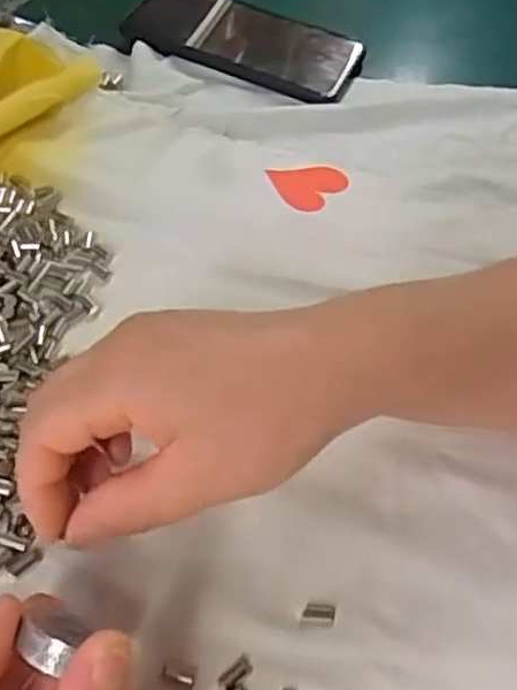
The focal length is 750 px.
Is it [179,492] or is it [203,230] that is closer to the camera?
[179,492]

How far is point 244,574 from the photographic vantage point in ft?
0.97

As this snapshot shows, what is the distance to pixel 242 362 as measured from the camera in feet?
0.81

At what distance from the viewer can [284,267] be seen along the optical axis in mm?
383

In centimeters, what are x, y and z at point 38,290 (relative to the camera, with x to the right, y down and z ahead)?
(-10.8, -2.8, 36.5)

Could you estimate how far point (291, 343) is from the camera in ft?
0.83

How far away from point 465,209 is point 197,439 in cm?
24.7

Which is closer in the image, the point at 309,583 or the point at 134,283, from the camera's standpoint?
the point at 309,583

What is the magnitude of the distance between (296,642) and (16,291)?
19.7cm

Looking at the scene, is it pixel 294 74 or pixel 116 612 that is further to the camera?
pixel 294 74

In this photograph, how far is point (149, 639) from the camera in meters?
0.28

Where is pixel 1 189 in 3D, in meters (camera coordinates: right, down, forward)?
(-0.144, -0.088, 0.407)

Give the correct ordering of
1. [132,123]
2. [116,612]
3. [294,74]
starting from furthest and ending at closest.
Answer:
[294,74] > [132,123] > [116,612]

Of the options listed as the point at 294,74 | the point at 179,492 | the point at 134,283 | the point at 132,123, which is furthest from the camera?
the point at 294,74

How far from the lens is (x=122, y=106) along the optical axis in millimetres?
441

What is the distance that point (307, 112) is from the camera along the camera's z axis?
458mm

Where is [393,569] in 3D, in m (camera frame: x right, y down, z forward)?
(0.050, 0.082, 0.302)

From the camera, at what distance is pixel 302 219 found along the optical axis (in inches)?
16.27

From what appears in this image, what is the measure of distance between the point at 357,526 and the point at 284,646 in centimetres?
5.3

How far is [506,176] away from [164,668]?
0.32 meters

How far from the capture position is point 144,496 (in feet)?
0.82

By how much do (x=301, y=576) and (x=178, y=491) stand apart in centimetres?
7.3

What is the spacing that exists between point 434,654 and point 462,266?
191 millimetres
